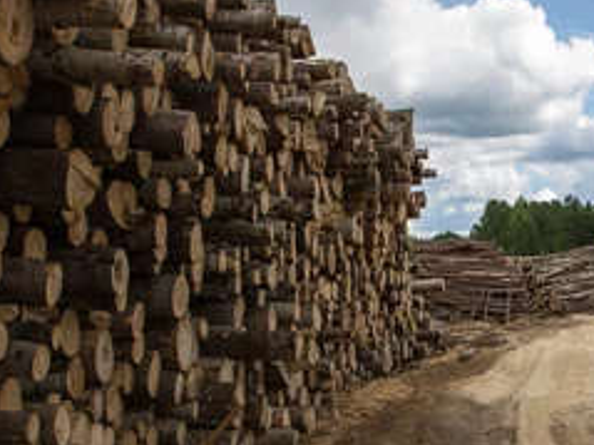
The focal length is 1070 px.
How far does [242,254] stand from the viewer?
30.0 feet

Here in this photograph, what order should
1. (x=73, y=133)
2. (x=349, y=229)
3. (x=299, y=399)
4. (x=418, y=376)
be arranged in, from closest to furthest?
1. (x=73, y=133)
2. (x=299, y=399)
3. (x=349, y=229)
4. (x=418, y=376)

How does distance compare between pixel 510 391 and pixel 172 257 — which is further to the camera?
pixel 510 391

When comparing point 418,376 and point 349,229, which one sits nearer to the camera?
point 349,229

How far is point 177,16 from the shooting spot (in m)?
7.33

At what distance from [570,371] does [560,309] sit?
12.0 meters

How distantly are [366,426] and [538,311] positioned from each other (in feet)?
52.6

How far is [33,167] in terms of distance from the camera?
598cm

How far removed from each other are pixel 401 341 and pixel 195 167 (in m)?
8.99

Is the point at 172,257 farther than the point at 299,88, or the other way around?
the point at 299,88

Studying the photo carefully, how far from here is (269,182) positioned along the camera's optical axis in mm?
9905

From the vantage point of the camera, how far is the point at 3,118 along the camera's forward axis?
5.71 metres

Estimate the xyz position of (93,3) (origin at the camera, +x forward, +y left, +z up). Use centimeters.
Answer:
(498, 89, 96)

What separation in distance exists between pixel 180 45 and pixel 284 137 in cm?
263

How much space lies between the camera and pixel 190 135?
6.94 m

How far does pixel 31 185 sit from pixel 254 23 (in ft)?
9.57

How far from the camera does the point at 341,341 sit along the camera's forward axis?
12995mm

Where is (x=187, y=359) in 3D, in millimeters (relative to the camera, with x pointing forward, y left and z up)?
(7994, 800, -1014)

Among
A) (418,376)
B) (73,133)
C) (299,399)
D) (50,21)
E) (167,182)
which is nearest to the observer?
(50,21)

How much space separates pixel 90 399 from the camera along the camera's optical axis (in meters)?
6.93

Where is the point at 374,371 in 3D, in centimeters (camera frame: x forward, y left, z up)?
(1476, -107, -207)

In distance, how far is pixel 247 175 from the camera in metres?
8.89

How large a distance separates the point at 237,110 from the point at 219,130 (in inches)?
10.7
